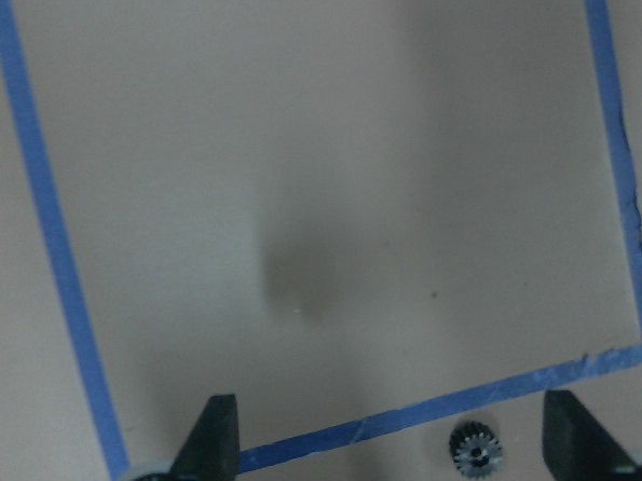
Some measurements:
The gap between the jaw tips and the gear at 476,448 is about 3 inches.
